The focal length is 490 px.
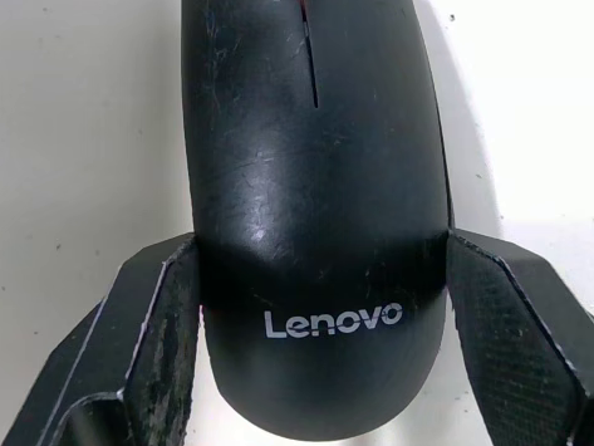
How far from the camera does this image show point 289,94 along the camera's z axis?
9.5 centimetres

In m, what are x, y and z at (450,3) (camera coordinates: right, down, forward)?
(0.043, -0.062, 0.138)

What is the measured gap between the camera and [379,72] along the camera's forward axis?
0.329 feet

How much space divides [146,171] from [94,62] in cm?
3.6

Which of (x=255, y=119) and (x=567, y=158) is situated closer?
(x=255, y=119)

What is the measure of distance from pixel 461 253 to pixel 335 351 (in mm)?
29

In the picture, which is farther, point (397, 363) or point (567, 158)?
point (567, 158)

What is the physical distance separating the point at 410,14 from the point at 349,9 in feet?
0.06

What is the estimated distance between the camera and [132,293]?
0.224ft

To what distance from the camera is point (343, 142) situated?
94 mm

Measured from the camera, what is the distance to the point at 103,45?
0.14m

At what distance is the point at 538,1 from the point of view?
0.14 metres

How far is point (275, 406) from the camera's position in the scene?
0.09 m

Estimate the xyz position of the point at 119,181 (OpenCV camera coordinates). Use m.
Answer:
(-0.050, -0.012, 0.135)

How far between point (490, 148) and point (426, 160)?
0.137 ft

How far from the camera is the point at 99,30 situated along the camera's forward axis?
0.456 ft

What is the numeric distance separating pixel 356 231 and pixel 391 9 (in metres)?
0.05

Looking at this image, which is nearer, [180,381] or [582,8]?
[180,381]

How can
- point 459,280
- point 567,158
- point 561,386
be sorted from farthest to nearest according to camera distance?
point 567,158, point 459,280, point 561,386

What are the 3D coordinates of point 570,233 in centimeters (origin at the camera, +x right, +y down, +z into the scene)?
(7.2, 0.3, 13.2)

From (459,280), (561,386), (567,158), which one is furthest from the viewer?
(567,158)

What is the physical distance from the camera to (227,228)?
9.4 centimetres

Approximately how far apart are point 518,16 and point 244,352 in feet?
0.39
